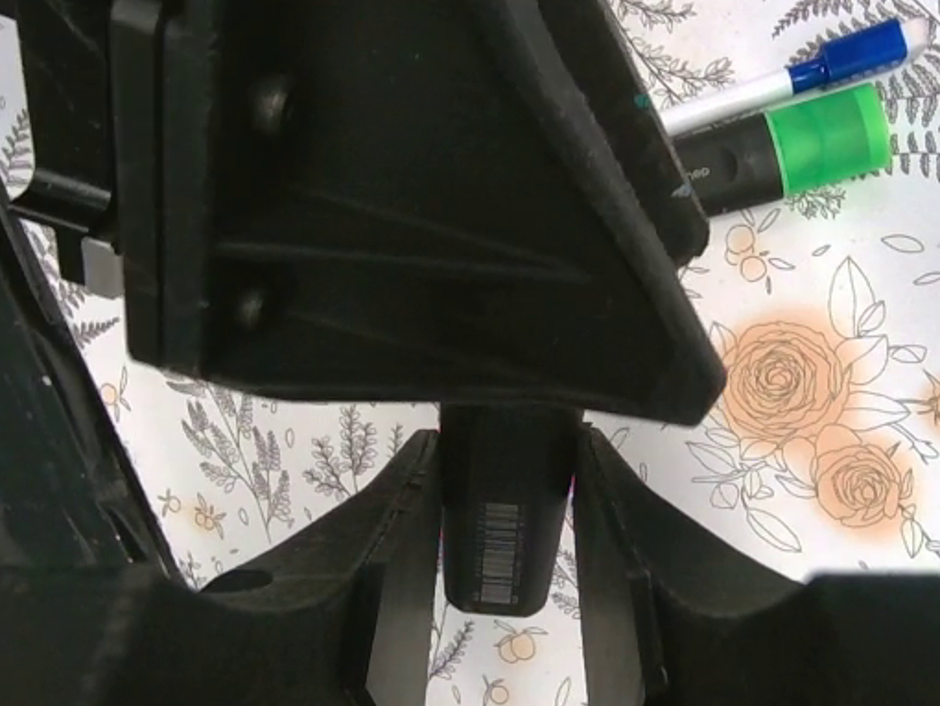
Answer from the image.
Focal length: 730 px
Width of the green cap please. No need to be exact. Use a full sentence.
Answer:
Measured across, the green cap comes to 3 cm.
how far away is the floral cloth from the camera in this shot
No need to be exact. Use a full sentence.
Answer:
The floral cloth has a depth from the camera of 23 cm.
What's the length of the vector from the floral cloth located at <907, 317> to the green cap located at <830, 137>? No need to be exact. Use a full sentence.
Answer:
Going straight from the floral cloth located at <907, 317> to the green cap located at <830, 137> covers 6 cm.
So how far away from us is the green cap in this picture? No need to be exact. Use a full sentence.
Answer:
The depth at the green cap is 22 cm.
